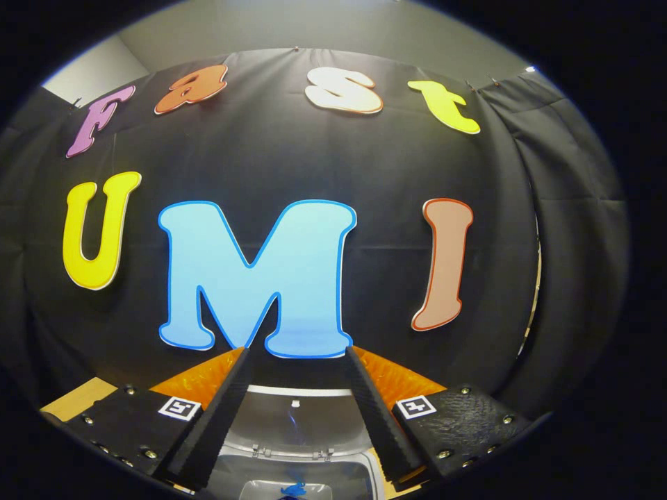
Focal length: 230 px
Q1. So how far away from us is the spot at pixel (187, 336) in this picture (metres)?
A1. 0.29 m.

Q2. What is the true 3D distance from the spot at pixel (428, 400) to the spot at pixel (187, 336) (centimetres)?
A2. 38 cm.

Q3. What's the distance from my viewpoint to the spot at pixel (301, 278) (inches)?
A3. 13 in.

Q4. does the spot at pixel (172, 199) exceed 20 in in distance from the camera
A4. No.

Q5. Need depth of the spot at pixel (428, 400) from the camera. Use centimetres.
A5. 7 cm.

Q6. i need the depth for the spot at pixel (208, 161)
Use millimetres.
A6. 326 mm.

